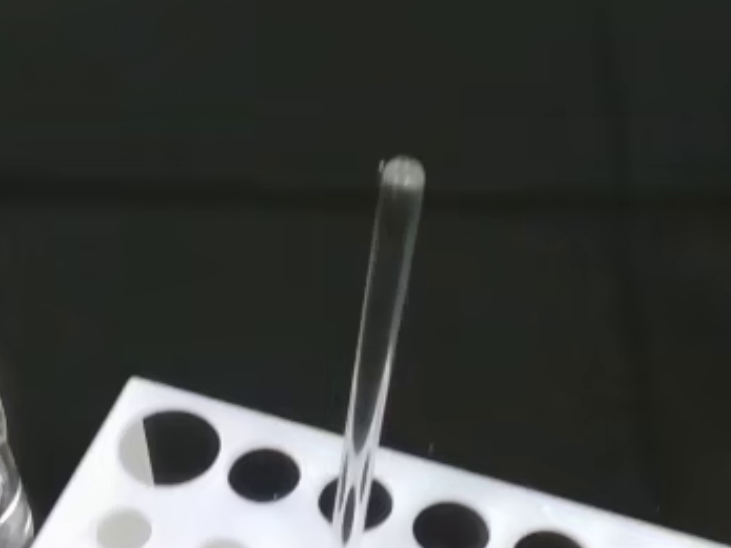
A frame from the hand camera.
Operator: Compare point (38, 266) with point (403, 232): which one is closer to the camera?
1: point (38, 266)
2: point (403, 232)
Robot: 2
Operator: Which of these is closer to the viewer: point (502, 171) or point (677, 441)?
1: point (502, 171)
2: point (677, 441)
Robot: 2
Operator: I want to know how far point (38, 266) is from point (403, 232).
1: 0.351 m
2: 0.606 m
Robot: 1
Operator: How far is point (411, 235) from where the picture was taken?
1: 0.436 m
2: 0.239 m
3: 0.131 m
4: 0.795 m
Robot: 2
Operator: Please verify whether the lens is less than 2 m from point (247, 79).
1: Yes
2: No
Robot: 1
